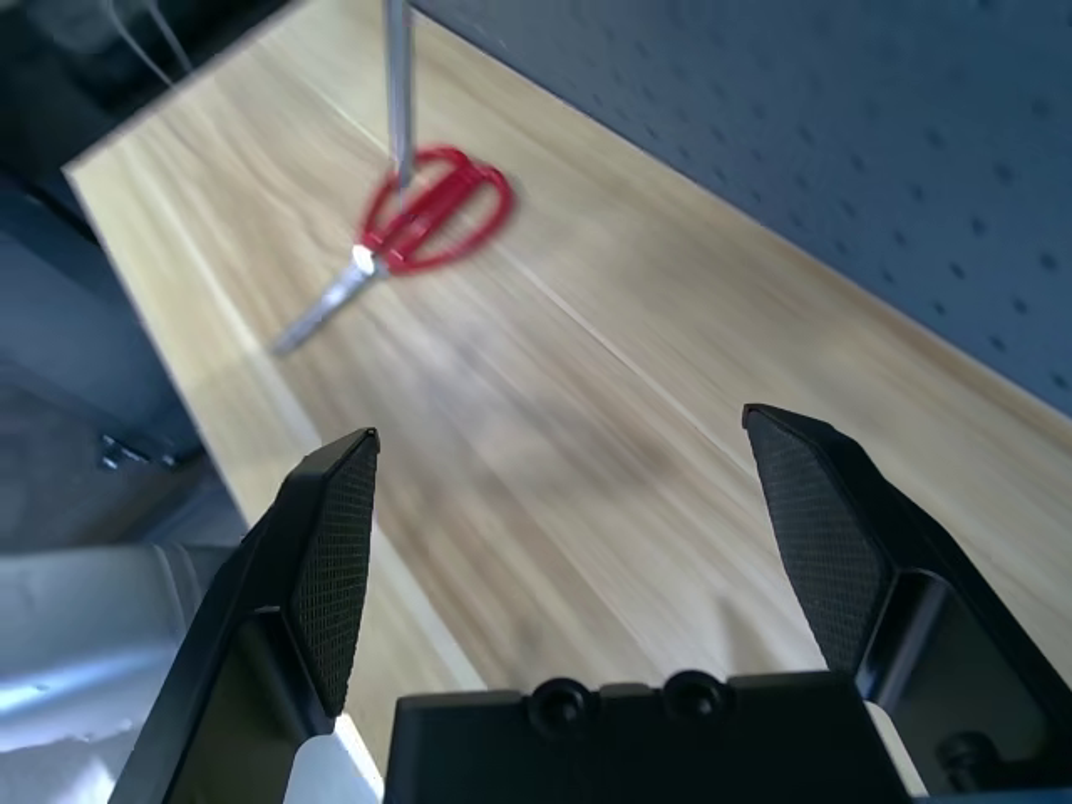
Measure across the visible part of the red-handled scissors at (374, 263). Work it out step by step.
Actual size ≈ 16.1 cm
Opposite edges: (275, 350), (486, 165)
Size in the image = sqrt((486 - 275)^2 + (350 - 165)^2) = 281 px
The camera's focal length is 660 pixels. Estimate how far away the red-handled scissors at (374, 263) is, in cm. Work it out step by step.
Distance from the camera = focal length * actual size / size in the image = 660 * 16.1 / 281 = 37.8 cm
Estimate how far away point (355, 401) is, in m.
0.340
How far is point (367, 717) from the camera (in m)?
0.265
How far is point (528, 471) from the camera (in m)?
0.299
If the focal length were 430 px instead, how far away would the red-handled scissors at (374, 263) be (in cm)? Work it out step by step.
Distance from the camera = focal length * actual size / size in the image = 430 * 16.1 / 281 = 24.6 cm
